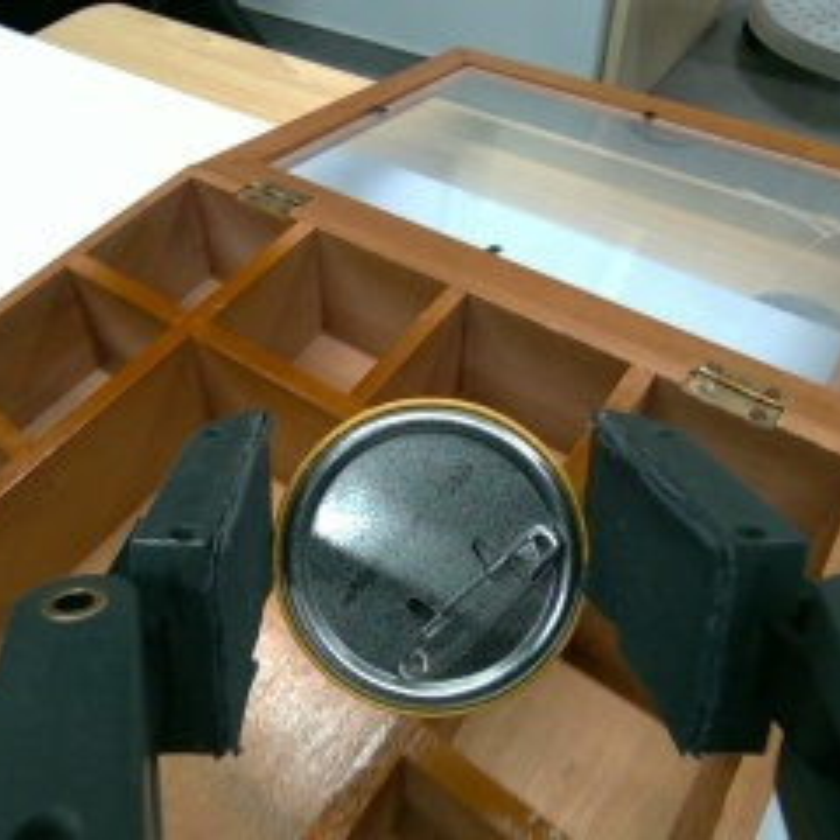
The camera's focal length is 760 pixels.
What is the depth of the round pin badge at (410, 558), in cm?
9.1
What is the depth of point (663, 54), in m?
1.495
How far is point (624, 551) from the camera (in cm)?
8.4
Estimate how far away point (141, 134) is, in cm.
42.2
